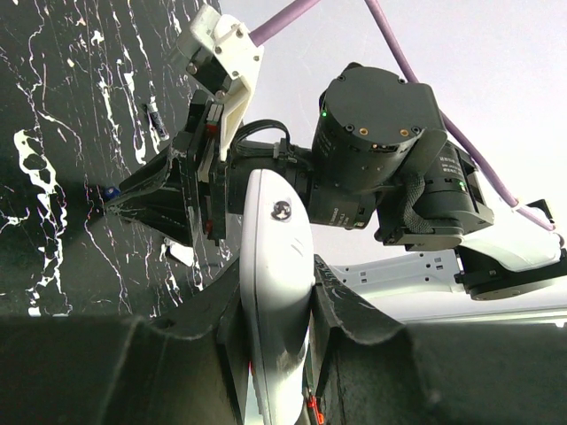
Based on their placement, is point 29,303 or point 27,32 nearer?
point 29,303

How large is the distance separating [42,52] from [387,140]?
251mm

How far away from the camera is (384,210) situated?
0.264m

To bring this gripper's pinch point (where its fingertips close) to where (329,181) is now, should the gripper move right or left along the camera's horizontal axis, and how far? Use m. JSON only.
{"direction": "right", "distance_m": 0.030}

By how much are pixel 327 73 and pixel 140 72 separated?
0.502 metres

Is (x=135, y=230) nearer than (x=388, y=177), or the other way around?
(x=388, y=177)

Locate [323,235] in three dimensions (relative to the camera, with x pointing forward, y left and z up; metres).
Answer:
(0.873, -0.098, -0.049)

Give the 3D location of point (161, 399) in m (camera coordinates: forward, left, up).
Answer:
(0.040, 0.014, -0.021)

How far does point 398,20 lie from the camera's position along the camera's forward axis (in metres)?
0.730

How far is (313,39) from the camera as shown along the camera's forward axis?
2.507ft

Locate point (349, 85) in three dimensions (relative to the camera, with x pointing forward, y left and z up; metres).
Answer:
(0.187, -0.035, 0.071)

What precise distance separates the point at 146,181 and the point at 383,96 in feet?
0.580

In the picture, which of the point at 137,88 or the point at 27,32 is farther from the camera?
the point at 137,88

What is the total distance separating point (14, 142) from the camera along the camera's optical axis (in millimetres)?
214

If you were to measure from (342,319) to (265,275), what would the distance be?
21mm

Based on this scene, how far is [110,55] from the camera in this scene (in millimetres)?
324

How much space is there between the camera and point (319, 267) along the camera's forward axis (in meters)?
0.119

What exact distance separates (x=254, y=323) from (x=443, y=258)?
43.3 centimetres

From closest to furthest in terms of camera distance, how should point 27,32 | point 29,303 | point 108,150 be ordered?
point 29,303, point 27,32, point 108,150

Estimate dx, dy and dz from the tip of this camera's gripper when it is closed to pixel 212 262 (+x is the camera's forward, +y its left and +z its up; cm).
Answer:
(34.1, 10.1, -4.7)

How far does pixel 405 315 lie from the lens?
83.7 cm

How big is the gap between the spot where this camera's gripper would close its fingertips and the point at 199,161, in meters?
0.098

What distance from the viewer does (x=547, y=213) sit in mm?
384

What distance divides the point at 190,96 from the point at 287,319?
0.474 meters

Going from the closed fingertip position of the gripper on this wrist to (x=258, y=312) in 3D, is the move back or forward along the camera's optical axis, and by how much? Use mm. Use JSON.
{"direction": "back", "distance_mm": 63}

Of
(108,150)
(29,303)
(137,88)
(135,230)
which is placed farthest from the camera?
(137,88)

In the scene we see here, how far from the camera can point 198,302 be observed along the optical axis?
8.8 centimetres
